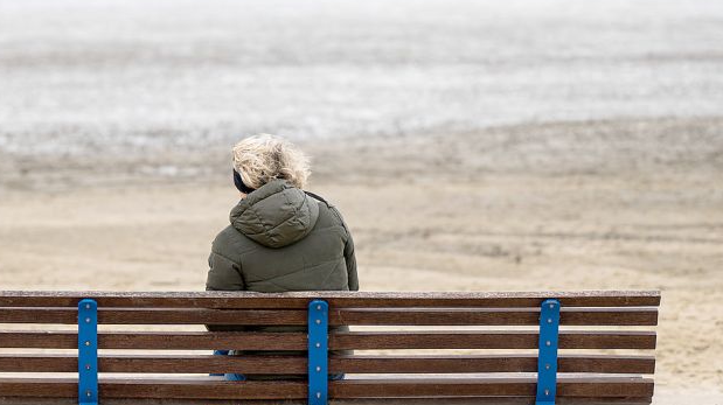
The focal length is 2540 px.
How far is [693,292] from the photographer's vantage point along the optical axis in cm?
1955

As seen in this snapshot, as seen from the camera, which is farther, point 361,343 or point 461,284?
point 461,284

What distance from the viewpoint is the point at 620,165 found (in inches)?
1339

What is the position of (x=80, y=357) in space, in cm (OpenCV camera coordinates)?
(-101, 56, 911)

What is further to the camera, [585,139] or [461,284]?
[585,139]

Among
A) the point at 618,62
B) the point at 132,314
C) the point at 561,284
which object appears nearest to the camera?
the point at 132,314

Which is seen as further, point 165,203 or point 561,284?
point 165,203

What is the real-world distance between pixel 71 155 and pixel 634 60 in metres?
33.2

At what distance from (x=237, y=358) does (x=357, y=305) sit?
0.50 meters

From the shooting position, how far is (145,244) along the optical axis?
24.1 metres

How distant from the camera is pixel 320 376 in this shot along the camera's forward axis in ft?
30.1

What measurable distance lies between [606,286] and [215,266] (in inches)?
457

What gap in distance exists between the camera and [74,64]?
65.1m

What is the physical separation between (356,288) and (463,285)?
10890mm

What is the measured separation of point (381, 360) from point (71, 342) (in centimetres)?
112

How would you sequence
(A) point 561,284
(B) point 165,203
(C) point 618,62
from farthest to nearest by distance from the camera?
(C) point 618,62, (B) point 165,203, (A) point 561,284

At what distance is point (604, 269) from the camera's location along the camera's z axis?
2173 centimetres

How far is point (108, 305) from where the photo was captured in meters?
8.98

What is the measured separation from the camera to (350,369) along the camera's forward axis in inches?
363

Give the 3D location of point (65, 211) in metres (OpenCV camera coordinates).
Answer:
(-3.21, 0.10, 27.54)

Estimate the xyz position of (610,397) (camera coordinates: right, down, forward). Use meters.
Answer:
(0.92, 0.72, 9.37)

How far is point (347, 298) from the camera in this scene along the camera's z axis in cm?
899

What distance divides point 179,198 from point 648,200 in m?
5.34
